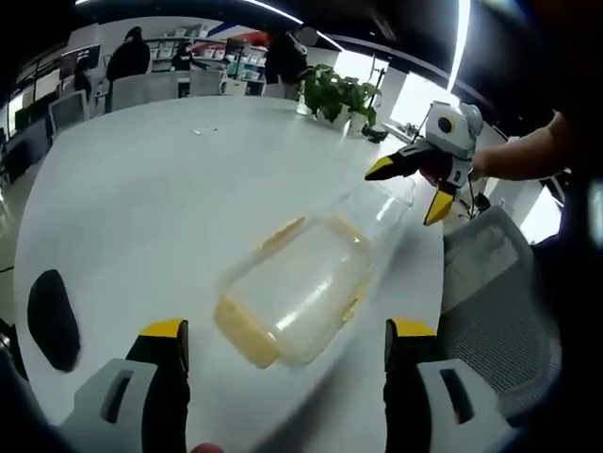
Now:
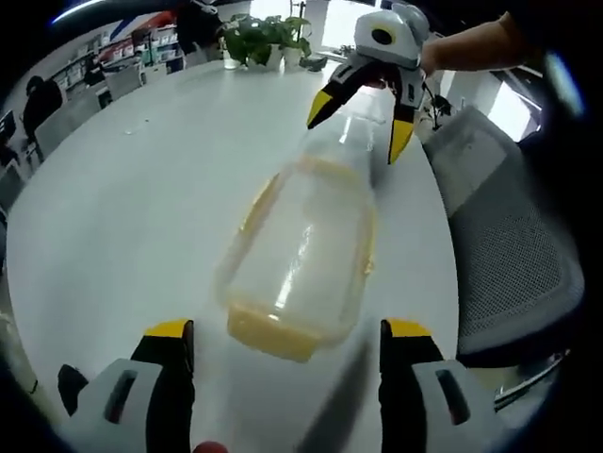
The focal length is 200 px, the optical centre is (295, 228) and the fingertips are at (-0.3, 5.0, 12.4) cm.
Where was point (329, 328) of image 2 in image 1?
[295, 350]
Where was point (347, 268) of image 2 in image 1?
[330, 311]
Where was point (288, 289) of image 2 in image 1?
[276, 308]
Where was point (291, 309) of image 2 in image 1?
[271, 323]
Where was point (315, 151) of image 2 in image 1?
[345, 214]
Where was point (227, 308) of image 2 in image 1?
[219, 298]
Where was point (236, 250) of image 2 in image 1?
[247, 262]
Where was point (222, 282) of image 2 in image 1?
[227, 281]
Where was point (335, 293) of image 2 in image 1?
[312, 327]
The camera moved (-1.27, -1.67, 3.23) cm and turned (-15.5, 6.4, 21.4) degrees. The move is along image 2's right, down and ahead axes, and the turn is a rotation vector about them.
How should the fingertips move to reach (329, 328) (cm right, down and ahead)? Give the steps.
Match in image 1: (295, 350)
Lens distortion: too large to triangulate
Estimated depth: about 13.4 cm
Right of the camera: about 2.5 cm
Down from the camera: about 7.5 cm
Offset = (right, down, depth) - fingertips = (2.5, 7.5, 13.4) - (-0.3, 5.0, 12.4) = (2.8, 2.5, 1.0) cm
Would closing now pinch that exact spot? no
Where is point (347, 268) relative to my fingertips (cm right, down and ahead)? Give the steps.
Match in image 1: (330, 311)
Lens distortion: too large to triangulate
Estimated depth: about 16.5 cm
Right of the camera: about 4.4 cm
Down from the camera: about 3.5 cm
Offset = (right, down, depth) - fingertips = (4.4, 3.5, 16.5) - (-0.3, 5.0, 12.4) = (4.7, -1.5, 4.1) cm
Would closing now pinch that exact spot? no
